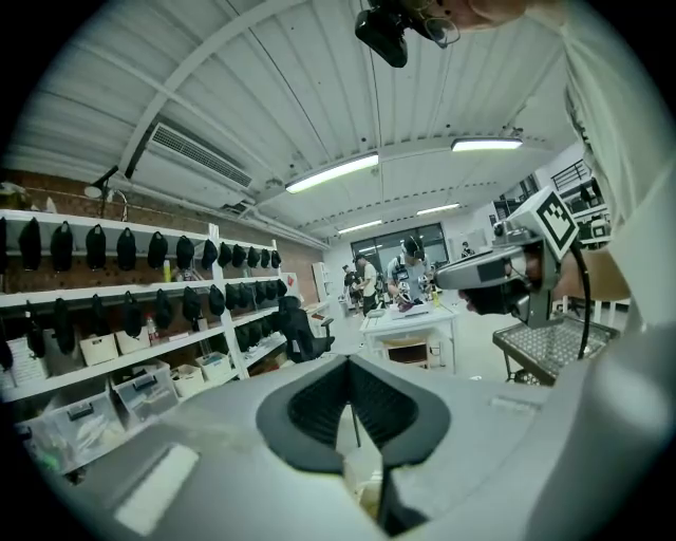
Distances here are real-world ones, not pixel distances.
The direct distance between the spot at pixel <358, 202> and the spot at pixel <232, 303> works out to 10.1 feet.
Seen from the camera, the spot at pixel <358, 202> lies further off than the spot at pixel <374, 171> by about 3.3 feet.
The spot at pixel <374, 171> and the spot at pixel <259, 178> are 5.9 feet apart.
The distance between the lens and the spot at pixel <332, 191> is 9.0 feet.
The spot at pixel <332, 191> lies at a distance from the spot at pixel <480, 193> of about 12.4 feet.
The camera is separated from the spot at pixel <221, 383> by 3.2 feet.
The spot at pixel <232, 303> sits 4.3 feet from the camera.
